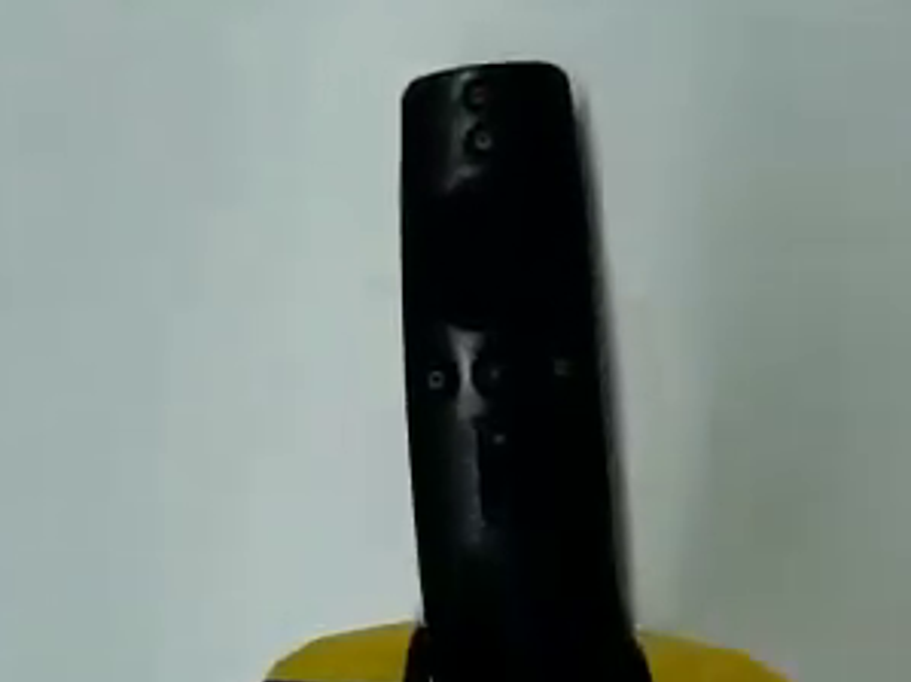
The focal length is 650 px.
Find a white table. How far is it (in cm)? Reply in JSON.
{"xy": [900, 229], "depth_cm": 13.8}
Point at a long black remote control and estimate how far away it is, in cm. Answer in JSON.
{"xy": [507, 415], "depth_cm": 11.2}
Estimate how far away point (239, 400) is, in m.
0.141
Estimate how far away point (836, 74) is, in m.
0.146
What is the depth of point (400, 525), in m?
0.134
